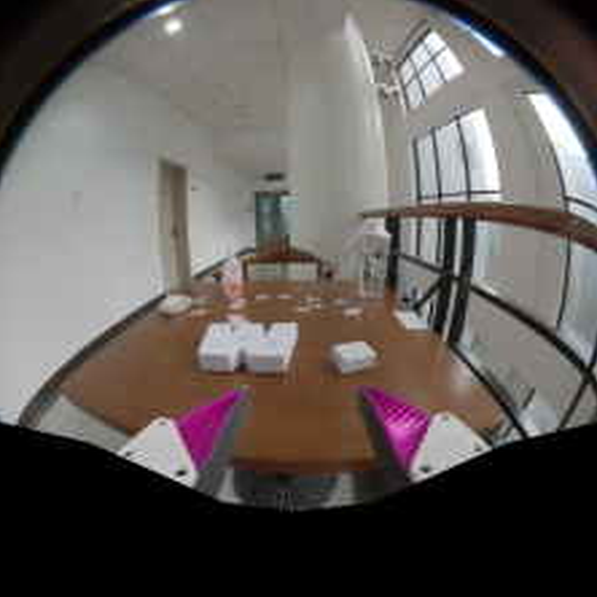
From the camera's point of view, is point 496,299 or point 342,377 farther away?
point 496,299
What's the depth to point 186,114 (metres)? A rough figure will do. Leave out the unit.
2.75
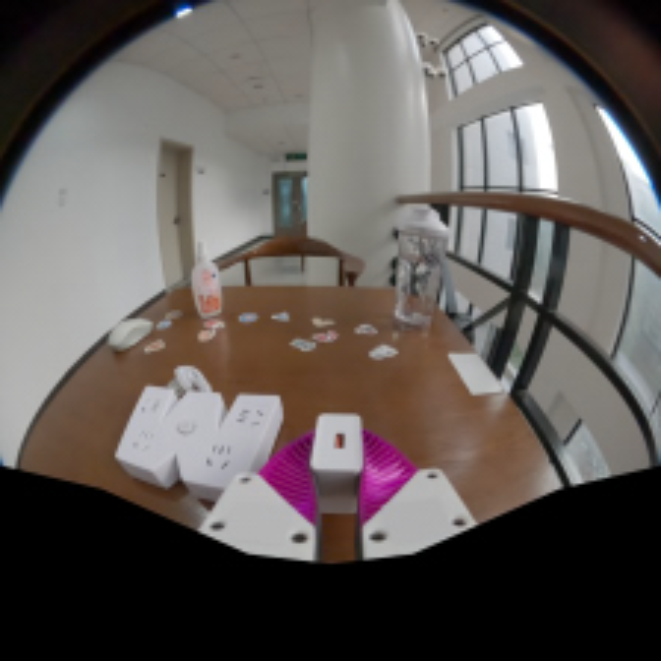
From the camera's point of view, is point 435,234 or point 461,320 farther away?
point 461,320
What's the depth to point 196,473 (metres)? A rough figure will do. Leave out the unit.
0.15
